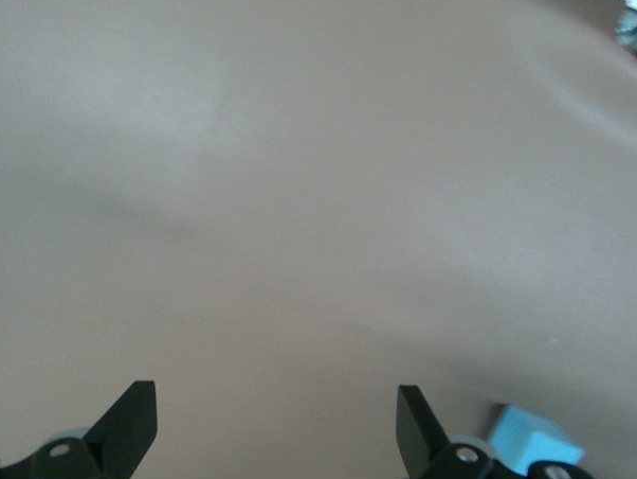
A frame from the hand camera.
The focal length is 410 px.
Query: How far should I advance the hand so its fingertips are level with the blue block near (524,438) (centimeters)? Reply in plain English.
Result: Only counting the approach direction, the blue block near (524,438) is forward of the fingertip plane by 27.8 cm.
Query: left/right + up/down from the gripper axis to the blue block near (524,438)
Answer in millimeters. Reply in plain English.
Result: In the gripper's own frame, pointing the fingers straight at the blue block near (524,438) calls for a shift of 258 mm to the right and 170 mm down.
